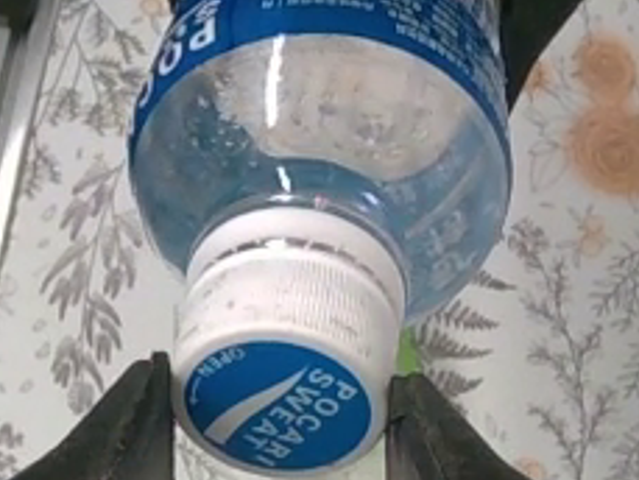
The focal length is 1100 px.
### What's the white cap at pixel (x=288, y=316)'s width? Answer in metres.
0.029

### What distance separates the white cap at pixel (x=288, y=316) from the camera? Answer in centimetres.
13.7

